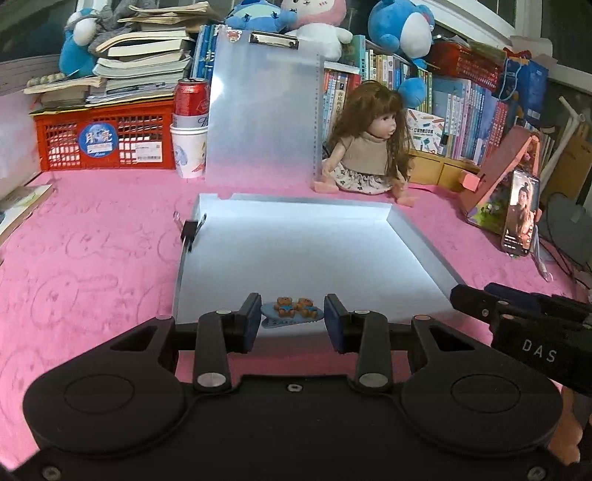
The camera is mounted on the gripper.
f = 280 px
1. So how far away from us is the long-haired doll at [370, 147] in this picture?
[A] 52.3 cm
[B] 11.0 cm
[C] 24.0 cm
[A]
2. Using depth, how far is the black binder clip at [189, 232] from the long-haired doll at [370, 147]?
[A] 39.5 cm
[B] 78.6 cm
[A]
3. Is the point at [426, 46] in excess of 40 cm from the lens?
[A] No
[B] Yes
[B]
